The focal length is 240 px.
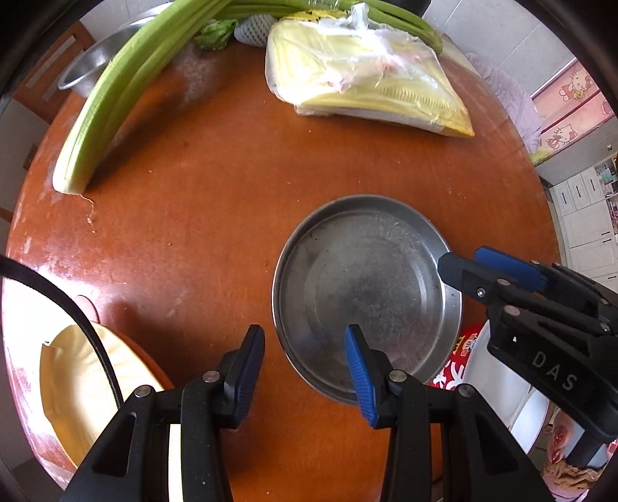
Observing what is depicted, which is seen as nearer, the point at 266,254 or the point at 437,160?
the point at 266,254

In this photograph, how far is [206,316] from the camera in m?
0.141

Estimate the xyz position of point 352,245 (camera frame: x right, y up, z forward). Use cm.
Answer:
(3.2, 1.7, 16.2)

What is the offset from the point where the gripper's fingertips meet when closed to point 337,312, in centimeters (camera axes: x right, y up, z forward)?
(2.1, 0.7, 2.3)

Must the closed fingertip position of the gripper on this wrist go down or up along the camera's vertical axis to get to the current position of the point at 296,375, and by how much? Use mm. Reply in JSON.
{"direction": "down", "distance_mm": 34}

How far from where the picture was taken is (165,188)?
150 mm

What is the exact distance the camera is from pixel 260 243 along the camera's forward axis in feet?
0.509

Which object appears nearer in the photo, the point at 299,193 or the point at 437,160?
the point at 299,193

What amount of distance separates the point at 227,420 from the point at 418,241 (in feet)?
0.559

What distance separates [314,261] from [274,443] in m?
0.131

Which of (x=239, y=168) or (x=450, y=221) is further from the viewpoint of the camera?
(x=450, y=221)

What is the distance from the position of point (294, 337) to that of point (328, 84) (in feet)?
0.573

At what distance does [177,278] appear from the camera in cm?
14.2

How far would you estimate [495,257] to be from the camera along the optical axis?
0.125 m

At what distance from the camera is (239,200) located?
15.8 centimetres

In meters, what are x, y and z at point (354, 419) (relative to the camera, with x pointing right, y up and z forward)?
(0.034, -0.107, 0.144)

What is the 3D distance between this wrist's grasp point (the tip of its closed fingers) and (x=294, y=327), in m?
0.017

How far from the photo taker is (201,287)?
0.144 m

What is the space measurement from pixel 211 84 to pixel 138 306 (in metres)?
0.220

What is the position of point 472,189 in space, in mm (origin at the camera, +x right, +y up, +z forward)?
(179, 87, 201)

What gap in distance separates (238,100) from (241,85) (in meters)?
0.027

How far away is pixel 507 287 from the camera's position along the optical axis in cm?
7.5

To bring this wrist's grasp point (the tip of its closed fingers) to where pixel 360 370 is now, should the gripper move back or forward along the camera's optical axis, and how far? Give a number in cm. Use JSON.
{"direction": "back", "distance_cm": 4.5}

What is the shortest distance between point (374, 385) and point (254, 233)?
0.120m

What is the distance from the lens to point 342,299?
156 mm
